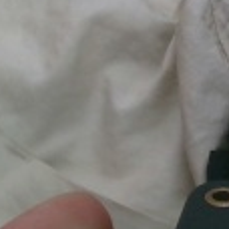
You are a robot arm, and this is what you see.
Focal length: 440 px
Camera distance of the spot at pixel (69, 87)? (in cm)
10.9 centimetres
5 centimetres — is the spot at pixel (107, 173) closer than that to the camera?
no
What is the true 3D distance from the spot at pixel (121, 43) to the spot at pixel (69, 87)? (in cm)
1.7 centimetres
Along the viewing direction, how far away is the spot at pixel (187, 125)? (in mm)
95 millimetres
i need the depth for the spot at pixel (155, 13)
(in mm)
113 millimetres
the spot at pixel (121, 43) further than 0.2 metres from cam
no
